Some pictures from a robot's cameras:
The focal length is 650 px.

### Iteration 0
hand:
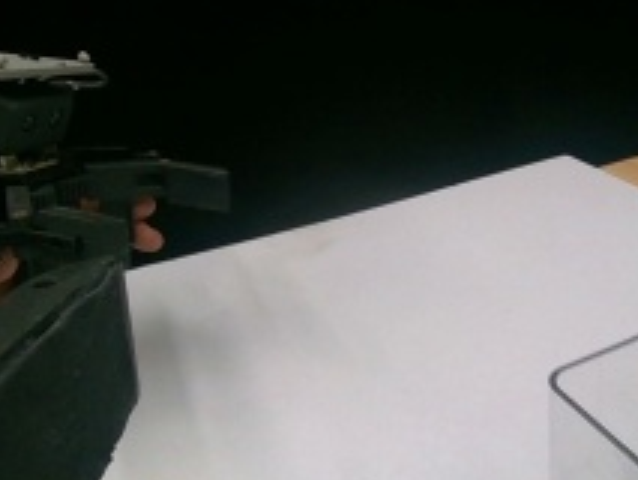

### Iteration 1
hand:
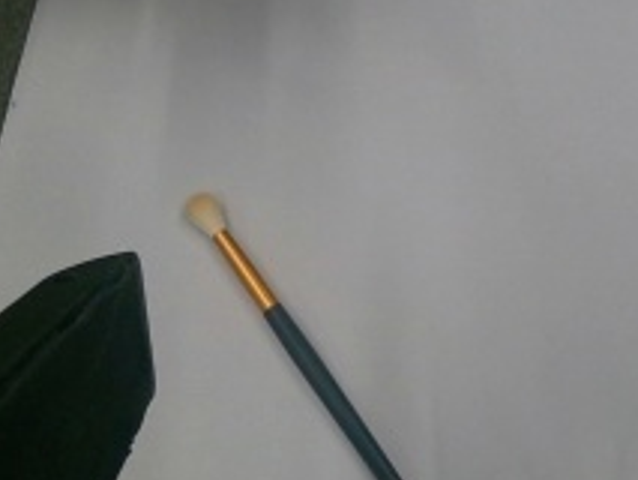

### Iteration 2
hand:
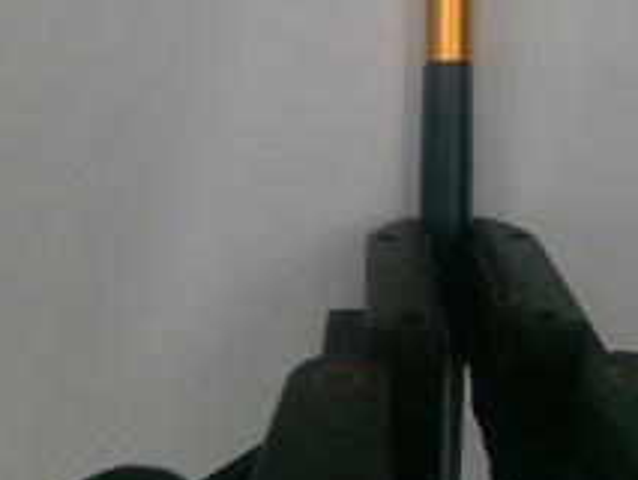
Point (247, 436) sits 11.6 centimeters from the camera.
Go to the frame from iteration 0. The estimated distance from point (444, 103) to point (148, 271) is 80.9 centimeters.
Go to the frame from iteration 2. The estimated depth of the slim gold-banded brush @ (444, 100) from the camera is 9.0 centimeters.
